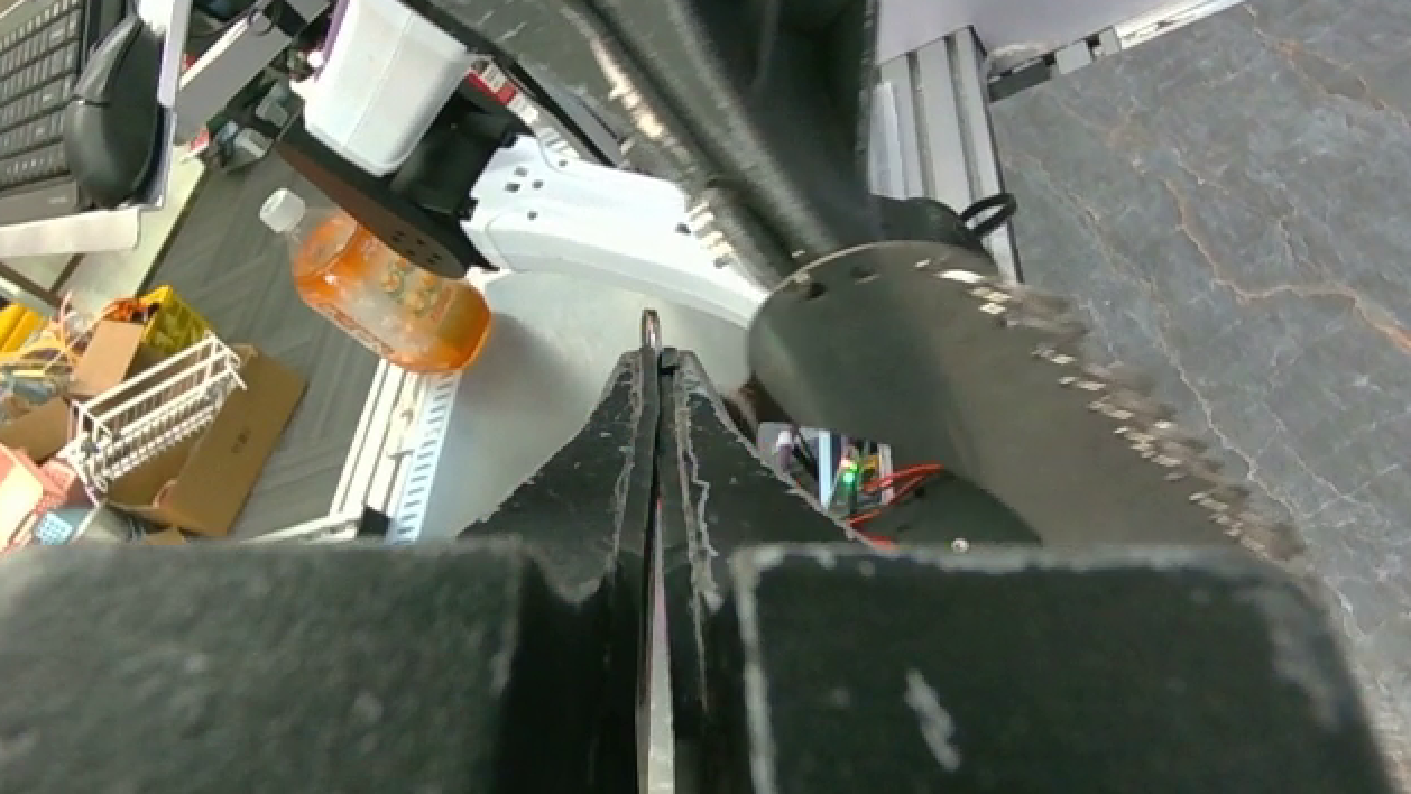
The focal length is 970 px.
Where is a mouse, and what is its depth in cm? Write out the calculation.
Pixel: (111, 128)
Opposite edges: (113, 30), (113, 207)
Size in the image = 207 - 30 = 177 px
Real size ~ 9.2 cm
Distance = focal length * real size / size in the image = 970 * 9.2 / 177 = 50.4 cm
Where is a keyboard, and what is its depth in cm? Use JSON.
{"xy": [12, 180], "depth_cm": 62.7}
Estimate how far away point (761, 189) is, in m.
0.152
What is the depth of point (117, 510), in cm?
245.2
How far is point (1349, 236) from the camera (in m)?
0.455
